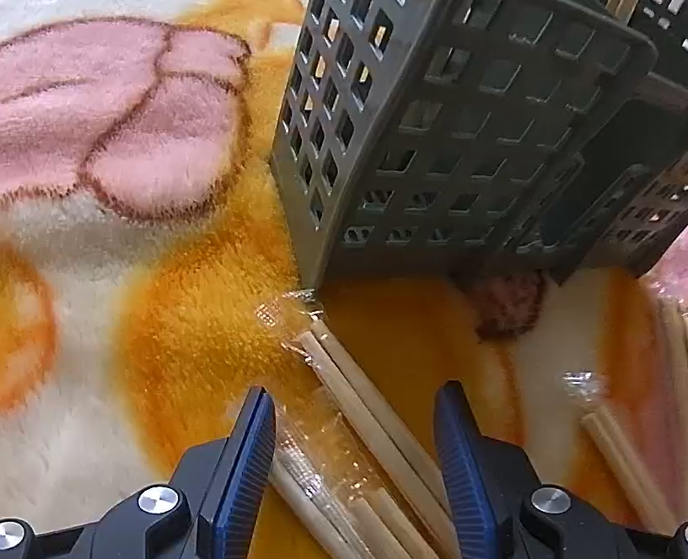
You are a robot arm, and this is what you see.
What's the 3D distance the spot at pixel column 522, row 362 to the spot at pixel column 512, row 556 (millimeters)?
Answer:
around 108 millimeters
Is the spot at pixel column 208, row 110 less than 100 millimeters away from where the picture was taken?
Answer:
nope
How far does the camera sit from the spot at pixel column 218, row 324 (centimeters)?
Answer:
around 14.1 centimeters
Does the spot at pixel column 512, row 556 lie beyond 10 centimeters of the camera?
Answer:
nope
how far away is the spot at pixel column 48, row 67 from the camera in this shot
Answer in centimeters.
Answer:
around 18.2 centimeters
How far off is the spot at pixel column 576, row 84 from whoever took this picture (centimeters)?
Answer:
around 11.1 centimeters
